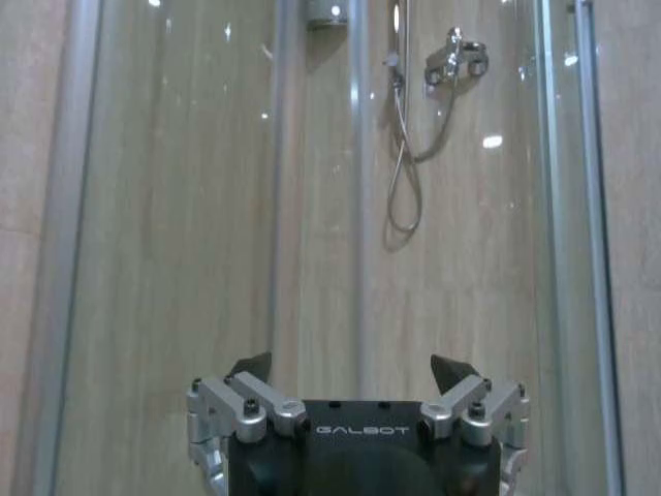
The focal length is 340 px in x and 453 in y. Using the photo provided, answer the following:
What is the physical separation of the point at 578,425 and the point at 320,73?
1.176m

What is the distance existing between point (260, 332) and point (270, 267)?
147 mm

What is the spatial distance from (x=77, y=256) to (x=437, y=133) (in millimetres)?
1001

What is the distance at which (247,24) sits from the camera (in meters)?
0.935

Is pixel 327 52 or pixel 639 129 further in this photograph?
pixel 327 52

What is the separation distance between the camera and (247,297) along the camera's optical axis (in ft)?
2.945

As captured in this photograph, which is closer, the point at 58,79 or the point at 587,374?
the point at 58,79

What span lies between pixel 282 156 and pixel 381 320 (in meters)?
0.513

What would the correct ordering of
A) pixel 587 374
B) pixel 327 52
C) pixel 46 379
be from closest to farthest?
pixel 46 379
pixel 587 374
pixel 327 52

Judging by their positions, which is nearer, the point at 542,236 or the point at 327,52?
the point at 542,236

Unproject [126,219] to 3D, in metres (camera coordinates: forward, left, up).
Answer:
(0.586, 0.367, 0.046)

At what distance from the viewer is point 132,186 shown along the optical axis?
0.601 m

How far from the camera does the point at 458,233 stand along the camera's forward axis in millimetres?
1058

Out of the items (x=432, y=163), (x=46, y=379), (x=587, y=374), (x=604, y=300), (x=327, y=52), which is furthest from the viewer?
(x=327, y=52)

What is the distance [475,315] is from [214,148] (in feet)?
2.643

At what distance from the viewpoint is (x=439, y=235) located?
3.528ft

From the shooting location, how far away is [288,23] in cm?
117.1

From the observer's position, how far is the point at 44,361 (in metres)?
0.454

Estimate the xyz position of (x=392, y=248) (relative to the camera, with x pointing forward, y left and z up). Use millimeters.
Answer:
(1112, -186, 15)

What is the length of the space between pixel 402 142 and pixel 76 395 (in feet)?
3.233

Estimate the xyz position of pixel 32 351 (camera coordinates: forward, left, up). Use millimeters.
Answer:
(448, 406, -97)

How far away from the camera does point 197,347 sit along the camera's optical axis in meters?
0.731

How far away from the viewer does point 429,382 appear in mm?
1020
